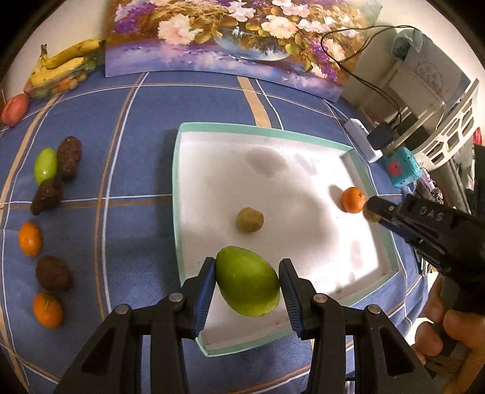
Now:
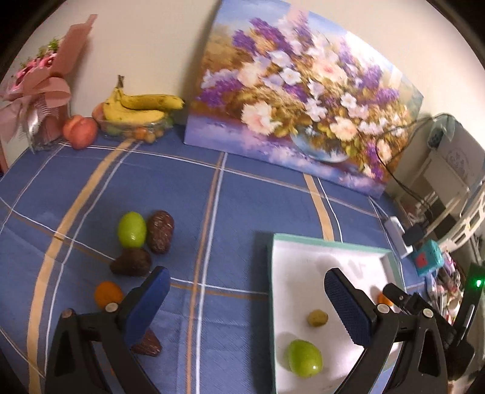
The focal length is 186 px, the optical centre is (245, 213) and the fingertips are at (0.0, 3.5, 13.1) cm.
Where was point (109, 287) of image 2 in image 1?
[27, 227]
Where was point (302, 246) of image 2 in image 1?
[224, 136]
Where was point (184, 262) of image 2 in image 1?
[90, 180]
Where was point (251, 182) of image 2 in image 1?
[169, 89]
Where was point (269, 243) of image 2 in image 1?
[179, 136]
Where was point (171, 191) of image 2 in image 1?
[85, 120]
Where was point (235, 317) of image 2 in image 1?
[142, 227]
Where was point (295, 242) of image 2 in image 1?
[213, 131]
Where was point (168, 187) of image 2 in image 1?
[83, 117]
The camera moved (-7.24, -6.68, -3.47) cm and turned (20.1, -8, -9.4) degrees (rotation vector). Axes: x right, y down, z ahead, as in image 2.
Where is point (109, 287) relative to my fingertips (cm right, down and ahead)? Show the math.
In image 1: (27, 227)
Lens distortion: too large to triangulate
Estimated depth ≈ 14.8 cm
Right of the camera ≈ -14.6 cm
Down from the camera ≈ 8.0 cm
From the fingertips = (right, down, depth) - fingertips = (-14.6, 8.0, 14.8) - (0.0, 3.5, 13.1) = (-14.6, 4.5, 1.7) cm
Between the fingers? no
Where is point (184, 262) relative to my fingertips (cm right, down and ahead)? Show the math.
In image 1: (90, 180)
Lens distortion: too large to triangulate
Estimated depth ≈ 22.2 cm
Right of the camera ≈ -7.7 cm
Down from the camera ≈ 6.3 cm
From the fingertips = (right, down, depth) - fingertips = (-7.7, 6.3, 22.2) - (0.0, 3.5, 13.1) = (-7.7, 2.8, 9.1) cm
Between the fingers? no
